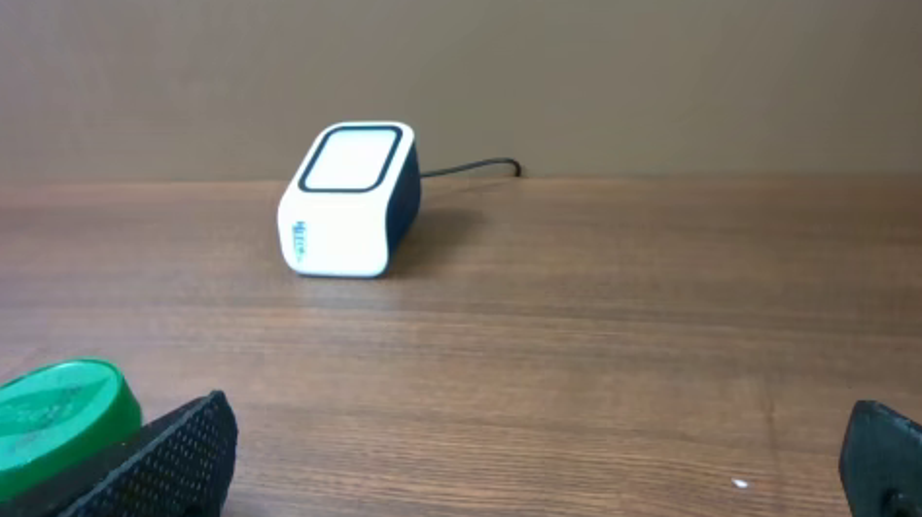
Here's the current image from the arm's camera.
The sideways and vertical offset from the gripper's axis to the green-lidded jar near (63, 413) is 193 mm left and 113 mm down.
